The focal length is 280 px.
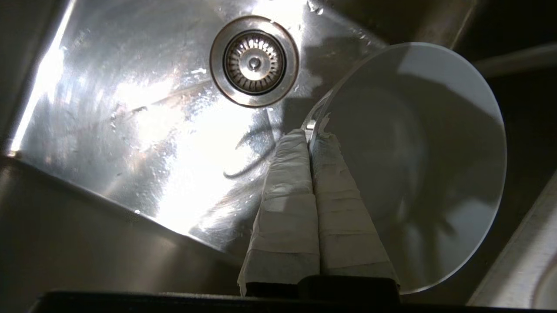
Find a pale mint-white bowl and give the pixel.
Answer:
[413, 152]

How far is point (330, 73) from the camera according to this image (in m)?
0.385

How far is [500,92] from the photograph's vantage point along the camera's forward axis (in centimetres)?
28.3

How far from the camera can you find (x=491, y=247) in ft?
0.763

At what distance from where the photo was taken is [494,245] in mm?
232
